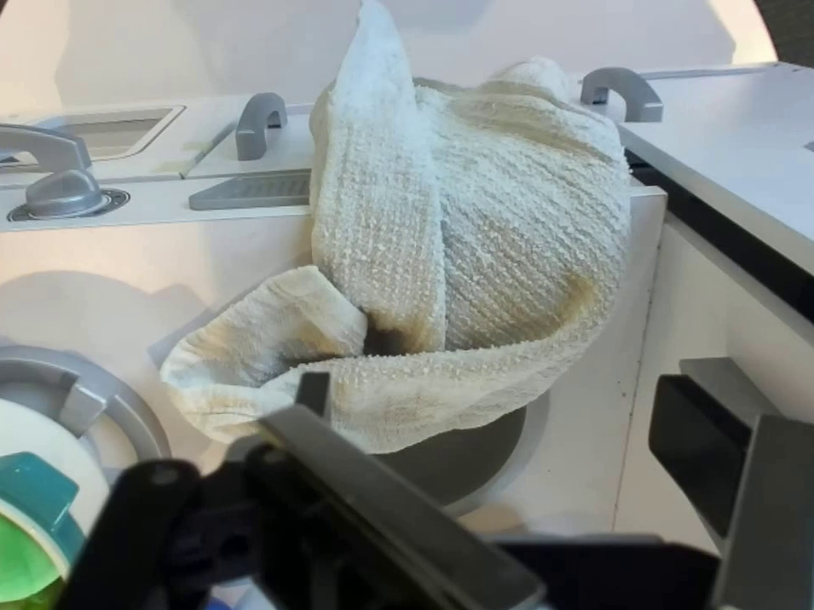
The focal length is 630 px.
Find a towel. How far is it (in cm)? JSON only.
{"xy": [447, 305], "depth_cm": 27.8}
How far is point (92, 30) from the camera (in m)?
0.65
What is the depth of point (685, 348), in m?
0.26
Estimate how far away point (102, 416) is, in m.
0.32
